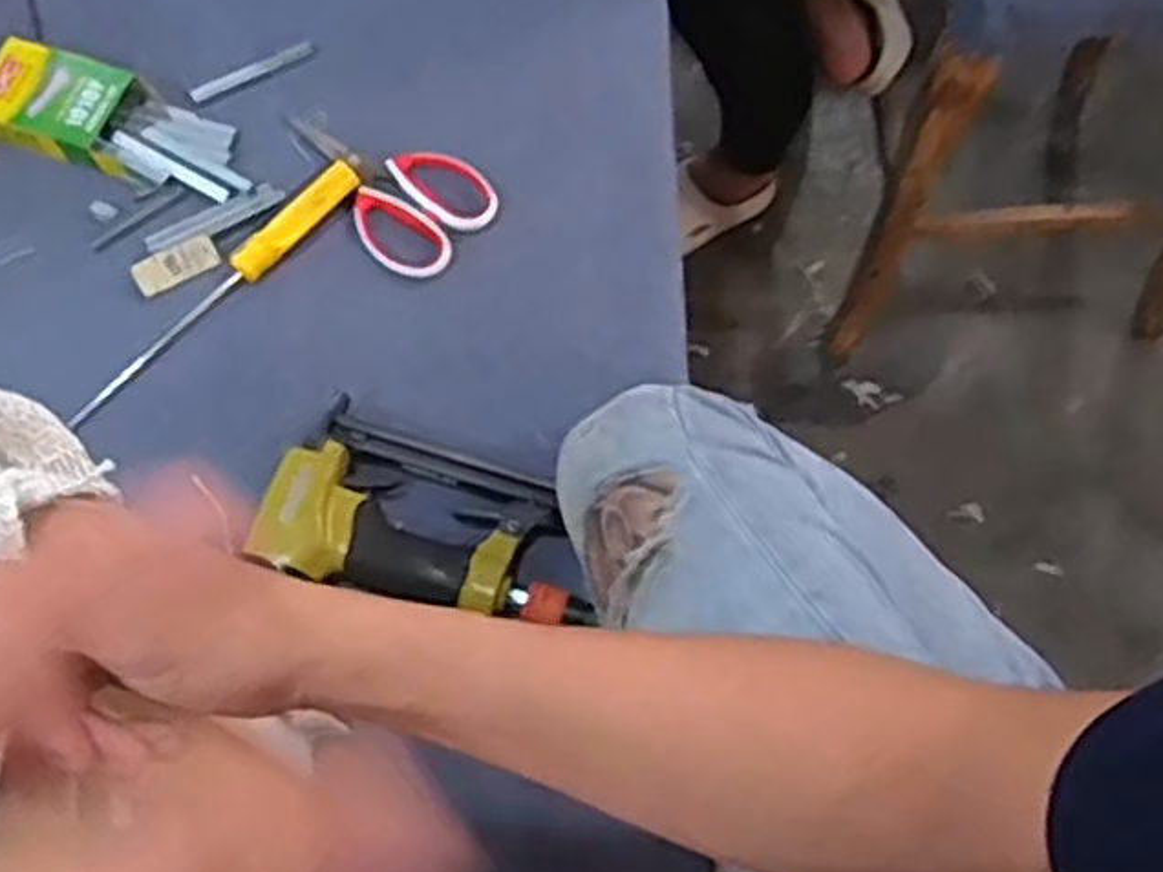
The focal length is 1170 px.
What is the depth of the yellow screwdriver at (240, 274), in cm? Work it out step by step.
Edge pixels: (69, 422), (358, 167)
Physical span across the view ≈ 27.9 cm
Span in the image = √((358 − 69)² + (422 − 167)²) = 385 px
Distance from the camera = focal length × physical span ÷ span in the image = 1170 × 27.9 ÷ 385 = 84.8 cm
